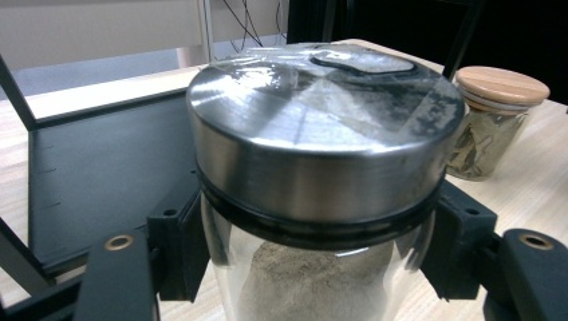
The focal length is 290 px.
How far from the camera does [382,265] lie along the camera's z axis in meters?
0.06

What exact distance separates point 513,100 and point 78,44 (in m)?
1.60

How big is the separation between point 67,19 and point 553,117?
162.9 centimetres

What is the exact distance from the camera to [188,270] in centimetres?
7.3

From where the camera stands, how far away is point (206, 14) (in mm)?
1378

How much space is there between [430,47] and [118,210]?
3.569 feet

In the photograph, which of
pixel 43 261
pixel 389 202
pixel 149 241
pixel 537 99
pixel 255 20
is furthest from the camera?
pixel 255 20

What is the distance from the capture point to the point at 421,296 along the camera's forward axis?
0.605 feet

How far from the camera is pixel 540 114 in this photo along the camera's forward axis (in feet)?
1.34

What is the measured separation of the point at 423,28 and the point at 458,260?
1144 millimetres

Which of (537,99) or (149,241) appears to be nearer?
(149,241)

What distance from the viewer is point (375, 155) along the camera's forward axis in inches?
1.65

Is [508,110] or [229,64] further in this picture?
[508,110]

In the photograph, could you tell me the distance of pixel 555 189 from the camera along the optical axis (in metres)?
0.28

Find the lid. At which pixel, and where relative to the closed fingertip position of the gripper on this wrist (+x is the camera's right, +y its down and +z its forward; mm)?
(322,126), offset (-3, -13, -67)

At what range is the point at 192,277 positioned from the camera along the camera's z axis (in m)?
0.07

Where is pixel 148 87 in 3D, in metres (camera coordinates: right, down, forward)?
(-0.198, -0.108, 0.423)

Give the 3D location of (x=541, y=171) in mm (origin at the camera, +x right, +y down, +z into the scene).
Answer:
(267, 11, 298)
